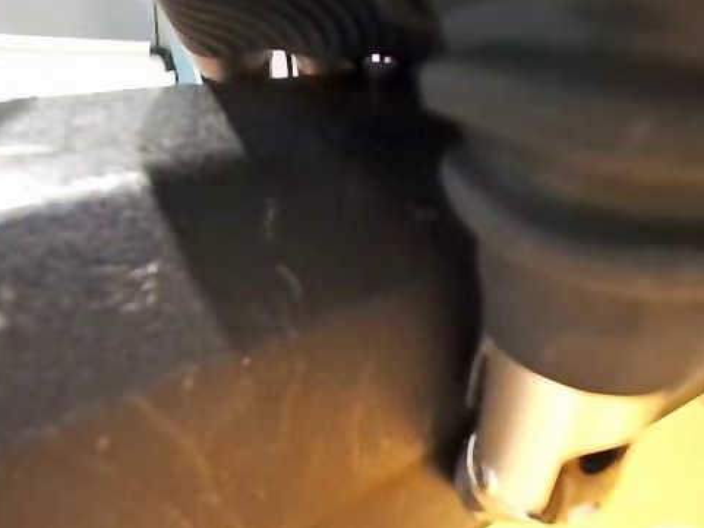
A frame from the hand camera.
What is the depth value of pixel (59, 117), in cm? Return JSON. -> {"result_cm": 7}
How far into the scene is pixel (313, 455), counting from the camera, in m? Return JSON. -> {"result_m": 0.07}
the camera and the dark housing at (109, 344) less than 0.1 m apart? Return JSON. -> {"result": true}
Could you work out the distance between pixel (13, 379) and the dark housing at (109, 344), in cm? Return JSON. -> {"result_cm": 1}
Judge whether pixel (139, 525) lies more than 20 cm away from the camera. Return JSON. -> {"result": false}
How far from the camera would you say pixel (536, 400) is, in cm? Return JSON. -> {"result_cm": 6}
